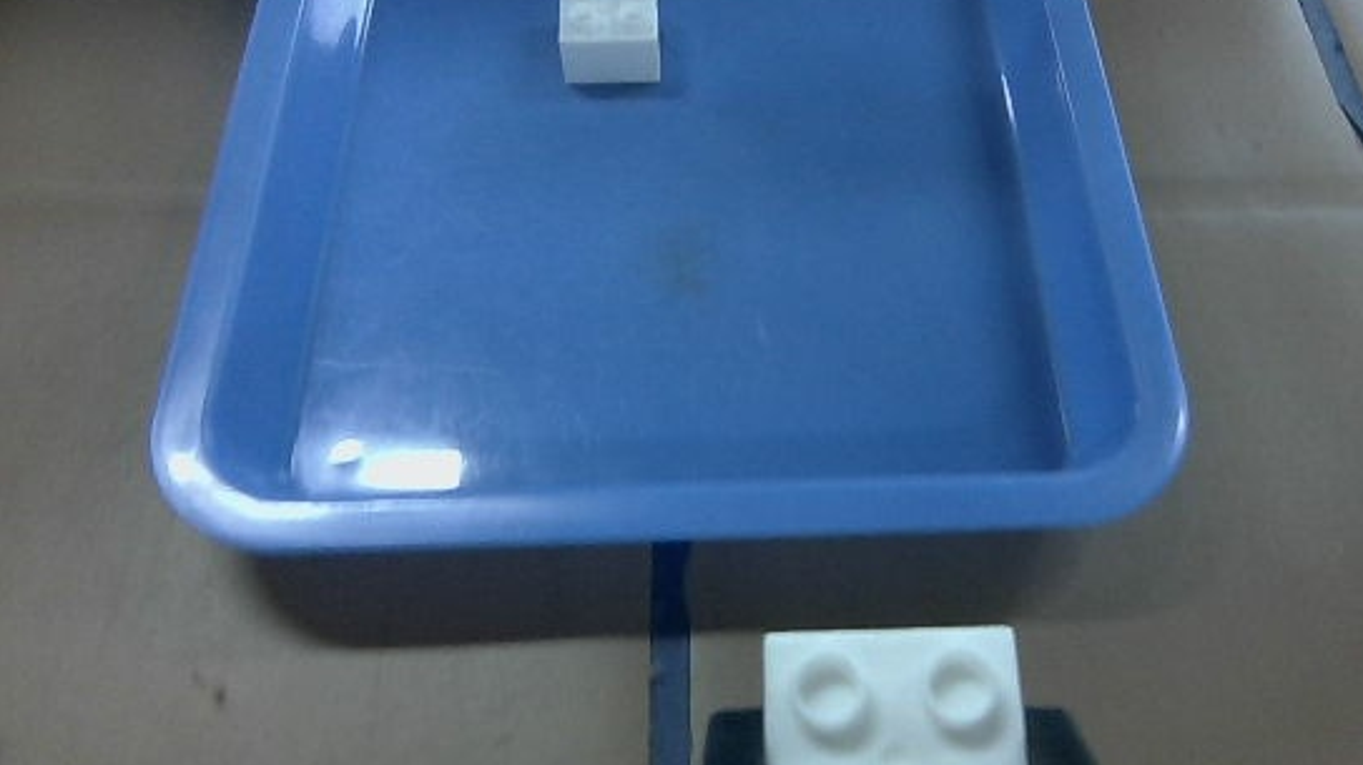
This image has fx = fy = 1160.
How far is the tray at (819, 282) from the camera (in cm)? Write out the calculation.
Physical size: about 26.1 cm
Opposite edges: (223, 159), (1116, 133)
Size in pixels = sqrt((1116 - 223)^2 + (159 - 133)^2) = 893 px
Depth = focal length * physical size / size in pixels = 1160 * 26.1 / 893 = 33.9 cm
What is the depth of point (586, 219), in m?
0.366
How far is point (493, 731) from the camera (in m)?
0.283
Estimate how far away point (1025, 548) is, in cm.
31.6
